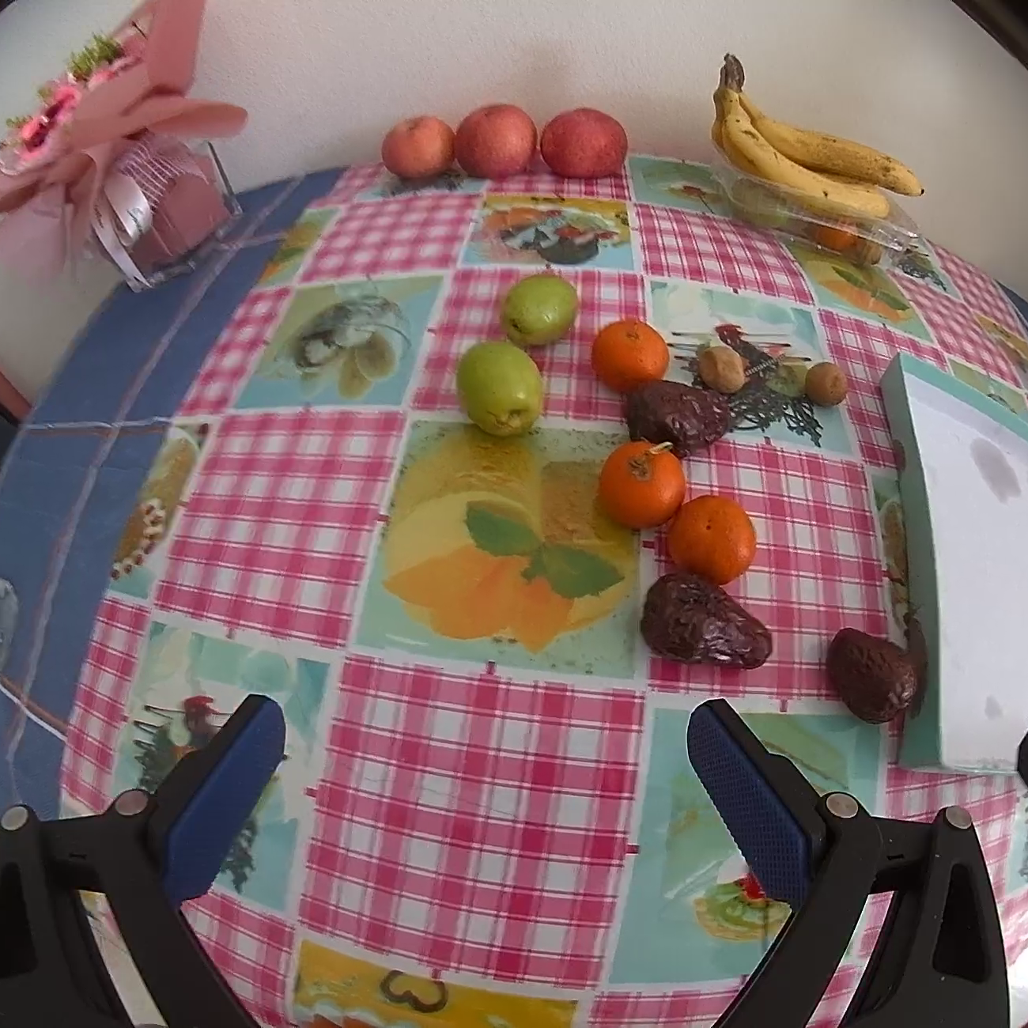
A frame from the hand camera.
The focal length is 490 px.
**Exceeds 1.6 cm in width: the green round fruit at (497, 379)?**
yes

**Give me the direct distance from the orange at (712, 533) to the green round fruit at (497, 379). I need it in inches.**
I'd say 4.2 in.

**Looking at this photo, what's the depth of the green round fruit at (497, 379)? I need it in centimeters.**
19.7 cm from the camera.

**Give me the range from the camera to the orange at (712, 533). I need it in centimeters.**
Roughly 16.5 cm.

